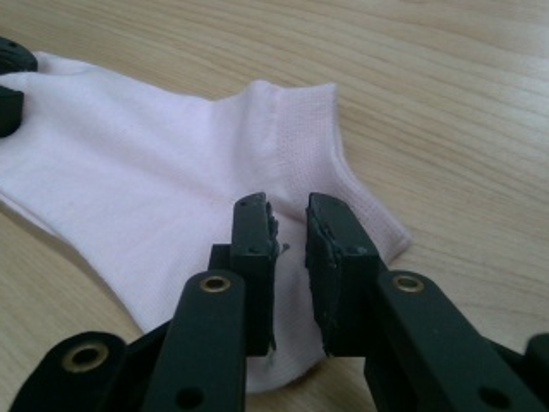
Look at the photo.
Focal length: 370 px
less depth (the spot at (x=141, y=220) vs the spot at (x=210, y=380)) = the spot at (x=210, y=380)
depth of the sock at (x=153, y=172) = 4.8 inches
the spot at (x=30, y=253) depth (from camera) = 5.0 inches
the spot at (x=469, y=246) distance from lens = 4.3 inches
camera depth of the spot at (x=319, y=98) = 4.3 inches
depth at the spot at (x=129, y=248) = 4.1 inches
